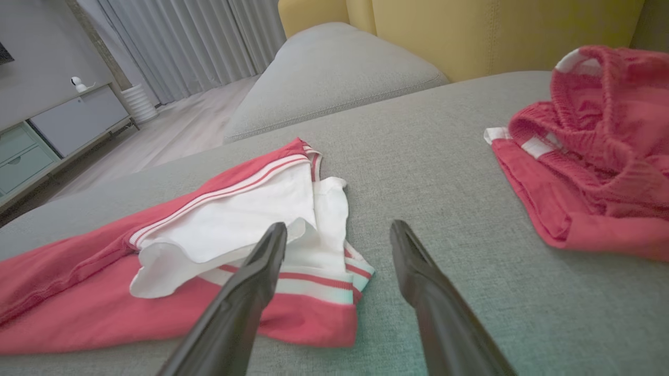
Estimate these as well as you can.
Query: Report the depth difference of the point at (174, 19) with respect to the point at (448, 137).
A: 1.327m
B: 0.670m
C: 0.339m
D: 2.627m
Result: D
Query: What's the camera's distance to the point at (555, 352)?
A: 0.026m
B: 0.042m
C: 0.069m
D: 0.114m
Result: D
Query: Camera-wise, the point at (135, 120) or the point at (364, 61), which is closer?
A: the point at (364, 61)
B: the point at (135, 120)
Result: A
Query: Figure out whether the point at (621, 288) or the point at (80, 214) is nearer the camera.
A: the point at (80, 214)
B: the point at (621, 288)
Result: B
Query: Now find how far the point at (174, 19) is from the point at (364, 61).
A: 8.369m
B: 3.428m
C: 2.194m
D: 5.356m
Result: B
